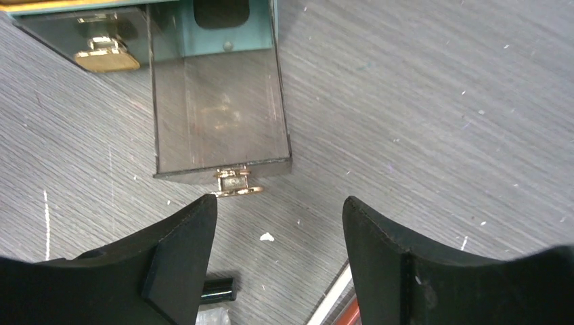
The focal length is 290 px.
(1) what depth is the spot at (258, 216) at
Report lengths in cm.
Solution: about 23.0 cm
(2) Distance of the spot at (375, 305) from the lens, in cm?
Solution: about 9.7 cm
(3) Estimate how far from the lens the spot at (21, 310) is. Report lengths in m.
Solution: about 0.043 m
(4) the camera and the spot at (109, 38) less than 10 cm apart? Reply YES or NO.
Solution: NO
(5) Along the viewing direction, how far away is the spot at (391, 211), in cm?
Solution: about 23.0 cm
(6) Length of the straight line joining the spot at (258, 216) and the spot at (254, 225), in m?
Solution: about 0.008 m
